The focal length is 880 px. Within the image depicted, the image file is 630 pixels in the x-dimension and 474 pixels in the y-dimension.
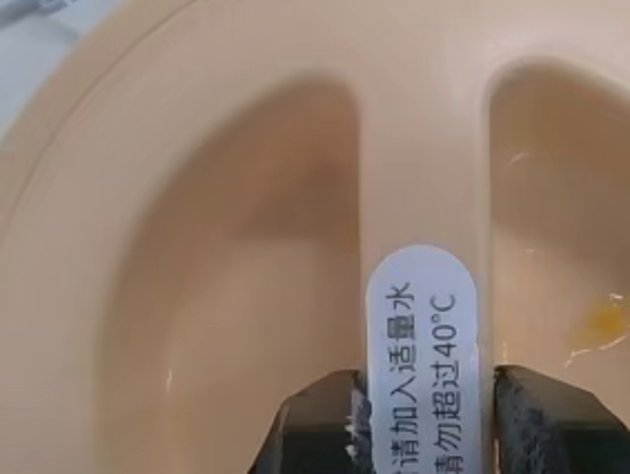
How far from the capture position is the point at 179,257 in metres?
0.12

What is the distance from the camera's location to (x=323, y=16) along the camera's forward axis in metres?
0.12

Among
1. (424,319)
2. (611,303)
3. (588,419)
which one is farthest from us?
(611,303)

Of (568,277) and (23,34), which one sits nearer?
(568,277)

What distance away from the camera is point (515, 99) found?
0.12 metres

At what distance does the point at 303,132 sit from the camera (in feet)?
0.40

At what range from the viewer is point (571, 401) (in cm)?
8.5

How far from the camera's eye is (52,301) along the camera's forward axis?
114 millimetres

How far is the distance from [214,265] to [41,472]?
37 mm

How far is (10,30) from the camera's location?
1.703 feet

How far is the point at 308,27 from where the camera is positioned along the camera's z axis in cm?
12.0

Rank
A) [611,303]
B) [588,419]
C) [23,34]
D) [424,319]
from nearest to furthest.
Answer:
[588,419]
[424,319]
[611,303]
[23,34]

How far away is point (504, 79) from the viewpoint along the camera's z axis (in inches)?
4.52

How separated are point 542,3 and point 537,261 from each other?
3.5cm

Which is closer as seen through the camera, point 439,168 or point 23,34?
point 439,168

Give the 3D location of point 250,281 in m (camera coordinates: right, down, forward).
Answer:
(-0.009, 0.007, 0.125)

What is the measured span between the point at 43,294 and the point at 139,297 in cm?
1.2

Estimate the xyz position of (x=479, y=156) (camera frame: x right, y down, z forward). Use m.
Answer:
(0.020, -0.010, 0.109)

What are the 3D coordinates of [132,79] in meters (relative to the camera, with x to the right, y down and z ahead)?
(-0.025, -0.021, 0.123)

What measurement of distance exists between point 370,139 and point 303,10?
0.02 meters

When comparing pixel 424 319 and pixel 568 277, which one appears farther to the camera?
pixel 568 277
